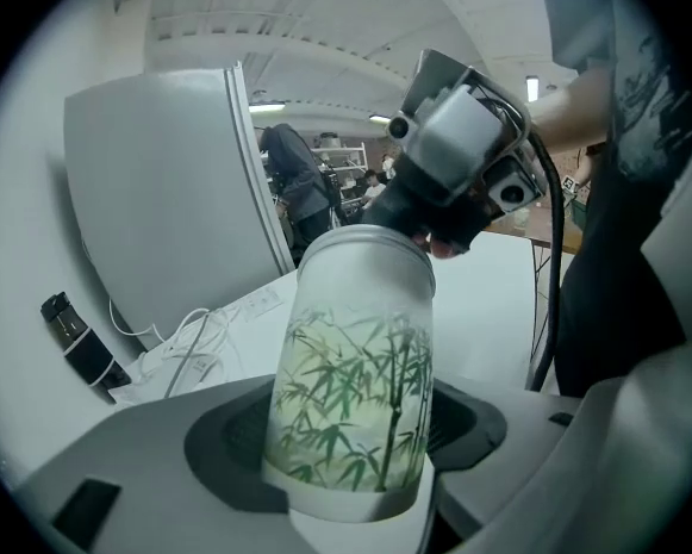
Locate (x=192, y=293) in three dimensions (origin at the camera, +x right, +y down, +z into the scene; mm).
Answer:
(-429, 43, 419)

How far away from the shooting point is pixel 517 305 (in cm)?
24.9

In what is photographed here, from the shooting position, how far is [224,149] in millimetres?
414

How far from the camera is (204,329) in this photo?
35.3 centimetres

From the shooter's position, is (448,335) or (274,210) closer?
(448,335)

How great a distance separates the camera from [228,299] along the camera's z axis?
0.505m

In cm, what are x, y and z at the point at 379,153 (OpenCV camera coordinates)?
(77.3, -296.7, 380.9)

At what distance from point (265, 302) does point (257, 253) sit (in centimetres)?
21.2

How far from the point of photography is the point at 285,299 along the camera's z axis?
0.429 meters

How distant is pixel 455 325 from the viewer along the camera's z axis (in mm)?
250

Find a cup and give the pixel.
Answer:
(359, 360)

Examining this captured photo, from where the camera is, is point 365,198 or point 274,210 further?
point 365,198

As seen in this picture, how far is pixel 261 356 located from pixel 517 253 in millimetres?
699

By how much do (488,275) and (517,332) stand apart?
17.9cm

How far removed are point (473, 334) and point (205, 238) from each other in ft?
2.123

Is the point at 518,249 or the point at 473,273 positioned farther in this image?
the point at 518,249

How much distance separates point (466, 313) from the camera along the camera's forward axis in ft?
0.873

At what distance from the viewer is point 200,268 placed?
432 millimetres
